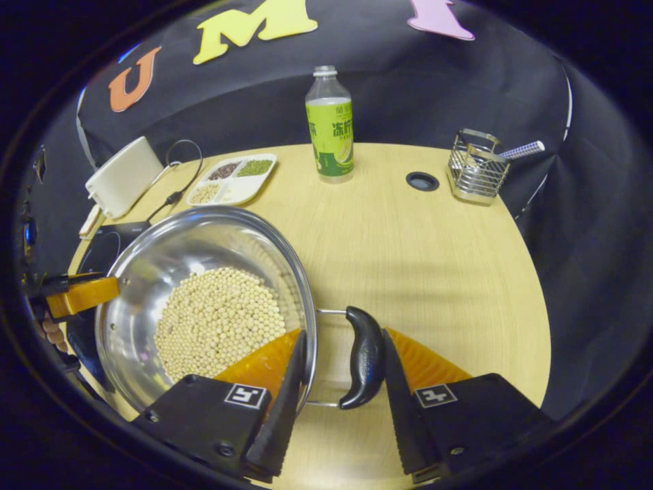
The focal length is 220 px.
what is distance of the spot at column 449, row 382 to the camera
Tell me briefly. The depth of the spot at column 449, row 382 is 6.8 centimeters.
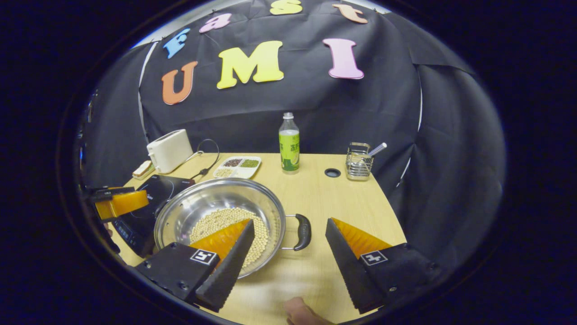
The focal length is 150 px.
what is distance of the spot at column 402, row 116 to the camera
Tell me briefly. The depth of the spot at column 402, row 116 is 53.2 centimeters.
